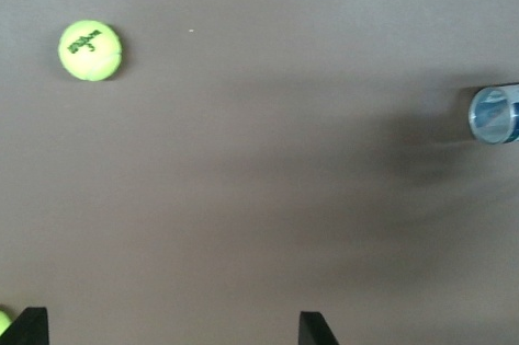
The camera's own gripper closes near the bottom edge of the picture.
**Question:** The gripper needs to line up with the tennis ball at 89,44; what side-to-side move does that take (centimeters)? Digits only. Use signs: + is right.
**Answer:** -11.3

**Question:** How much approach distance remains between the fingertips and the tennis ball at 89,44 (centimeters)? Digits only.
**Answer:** 31.8

